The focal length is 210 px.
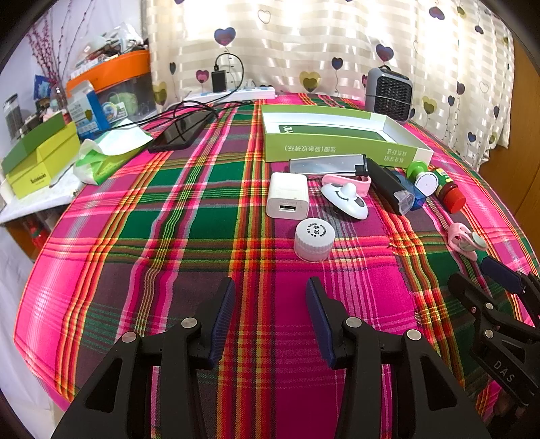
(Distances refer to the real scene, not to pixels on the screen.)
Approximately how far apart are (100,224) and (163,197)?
3.13 inches

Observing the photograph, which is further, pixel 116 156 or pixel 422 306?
pixel 116 156

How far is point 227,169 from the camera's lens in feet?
0.724

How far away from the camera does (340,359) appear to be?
0.061m

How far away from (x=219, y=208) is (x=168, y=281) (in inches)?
3.04

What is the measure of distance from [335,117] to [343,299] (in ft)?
1.041

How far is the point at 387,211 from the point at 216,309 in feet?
0.556

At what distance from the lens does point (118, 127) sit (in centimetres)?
24.0

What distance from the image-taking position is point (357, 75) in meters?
0.494

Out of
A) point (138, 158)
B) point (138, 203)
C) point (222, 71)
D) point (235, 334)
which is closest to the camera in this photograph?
point (235, 334)

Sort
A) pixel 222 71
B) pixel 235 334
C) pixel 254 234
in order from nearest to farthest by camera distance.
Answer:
pixel 235 334
pixel 254 234
pixel 222 71

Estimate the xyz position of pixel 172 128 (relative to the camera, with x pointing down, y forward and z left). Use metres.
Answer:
(-0.181, 0.313, 0.175)

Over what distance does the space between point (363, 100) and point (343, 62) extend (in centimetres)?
15.3

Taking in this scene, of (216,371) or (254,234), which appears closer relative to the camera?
(216,371)

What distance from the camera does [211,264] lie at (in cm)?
13.8

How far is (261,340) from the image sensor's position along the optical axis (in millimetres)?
103

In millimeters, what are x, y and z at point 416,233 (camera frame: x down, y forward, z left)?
(3, 156, -135)

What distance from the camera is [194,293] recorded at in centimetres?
12.3

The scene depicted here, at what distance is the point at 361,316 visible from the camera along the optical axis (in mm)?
110

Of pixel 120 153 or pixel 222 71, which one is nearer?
pixel 120 153

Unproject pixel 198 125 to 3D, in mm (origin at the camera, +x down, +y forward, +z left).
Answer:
(-178, 310, 121)

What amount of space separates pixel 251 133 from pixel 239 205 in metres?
0.166

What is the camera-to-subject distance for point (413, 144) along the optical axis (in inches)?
9.86
